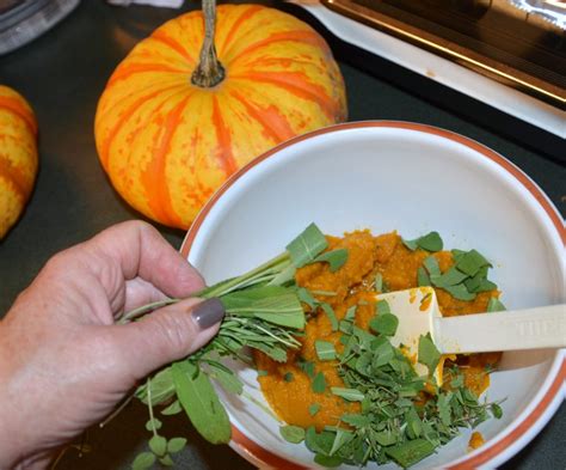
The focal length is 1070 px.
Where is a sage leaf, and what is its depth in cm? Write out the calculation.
Pixel: (201, 403)
Edge pixels: (178, 362), (225, 443)
Apparent span = sqrt((225 - 178)^2 + (443 - 362)^2) = 94 px
Physical span ≈ 5.0 cm
Depth = focal length * physical span / apparent span = 1070 * 5.0 / 94 = 56.9 cm
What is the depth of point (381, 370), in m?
0.66
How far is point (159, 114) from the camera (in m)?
0.77
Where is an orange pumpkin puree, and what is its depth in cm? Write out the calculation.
Pixel: (340, 300)
Edge pixels: (266, 398), (450, 252)
Apparent span = sqrt((450 - 266)^2 + (398 - 252)^2) = 235 px
Physical span ≈ 15.4 cm
Depth = focal length * physical span / apparent span = 1070 * 15.4 / 235 = 70.1 cm
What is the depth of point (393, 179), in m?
0.72
